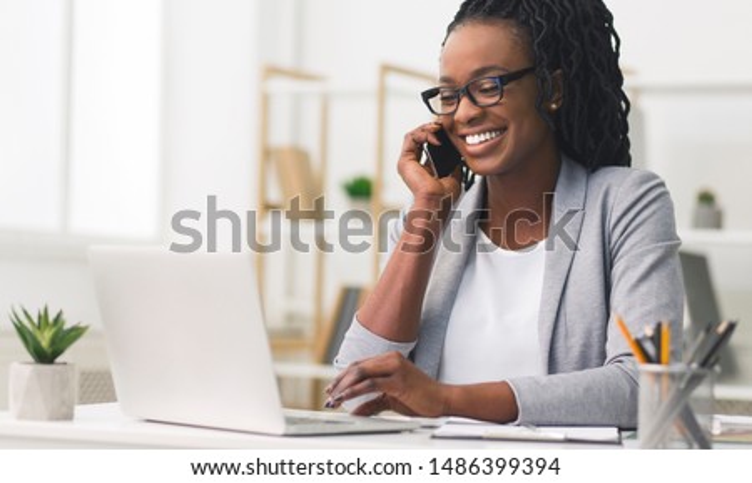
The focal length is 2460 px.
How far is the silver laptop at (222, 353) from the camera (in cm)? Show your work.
Edge pixels: (116, 400), (415, 423)
Actual size across the view ≈ 35.2 cm
Size in pixels = √((415 - 116)² + (423 - 400)²) = 300 px
Depth = focal length · actual size / size in pixels = 2460 · 35.2 / 300 = 288.6 cm
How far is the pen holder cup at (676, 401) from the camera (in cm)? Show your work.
Edge pixels: (676, 364), (676, 448)
Actual size across the view ≈ 9.3 cm
Size in pixels = 448 - 364 = 84 px
Depth = focal length · actual size / size in pixels = 2460 · 9.3 / 84 = 272.4 cm
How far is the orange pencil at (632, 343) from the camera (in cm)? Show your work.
Edge pixels: (617, 316), (645, 364)
Actual size across the view ≈ 6.1 cm
Size in pixels = √((645 - 617)² + (364 - 316)²) = 56 px
Depth = focal length · actual size / size in pixels = 2460 · 6.1 / 56 = 268.0 cm
